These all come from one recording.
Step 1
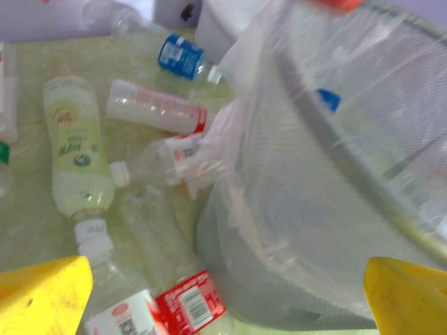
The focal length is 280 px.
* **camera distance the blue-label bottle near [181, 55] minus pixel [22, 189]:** 15.5 cm
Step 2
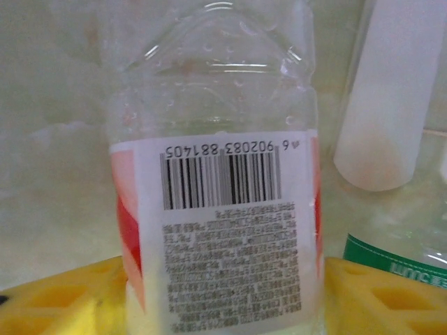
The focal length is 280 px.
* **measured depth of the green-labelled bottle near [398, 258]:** 9.2 cm
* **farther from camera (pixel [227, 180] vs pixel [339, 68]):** pixel [339, 68]
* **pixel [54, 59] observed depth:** 11.3 cm
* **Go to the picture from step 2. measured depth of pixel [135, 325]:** 6.8 cm
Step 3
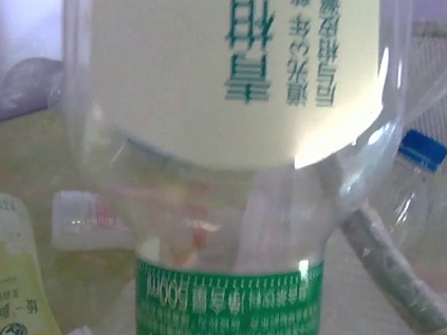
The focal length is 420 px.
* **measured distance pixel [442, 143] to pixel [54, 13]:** 44.4 cm
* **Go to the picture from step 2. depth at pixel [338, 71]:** 13.3 cm
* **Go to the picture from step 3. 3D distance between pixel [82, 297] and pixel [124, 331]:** 5.1 cm
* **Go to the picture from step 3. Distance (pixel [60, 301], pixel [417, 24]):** 35.0 cm
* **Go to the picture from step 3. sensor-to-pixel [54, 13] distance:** 50.5 cm
